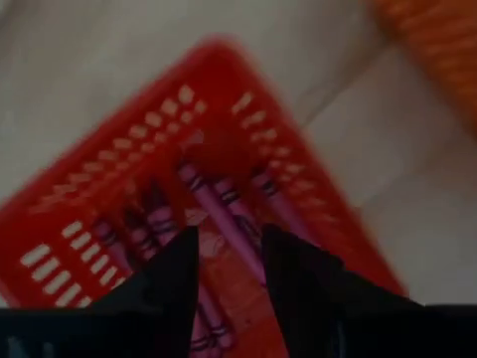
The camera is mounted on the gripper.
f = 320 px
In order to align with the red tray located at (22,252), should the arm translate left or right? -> left
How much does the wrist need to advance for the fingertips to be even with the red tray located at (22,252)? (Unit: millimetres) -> 9 millimetres
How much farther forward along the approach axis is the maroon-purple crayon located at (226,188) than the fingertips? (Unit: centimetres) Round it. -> 4 centimetres
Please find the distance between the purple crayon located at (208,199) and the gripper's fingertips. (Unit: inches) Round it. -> 2 inches
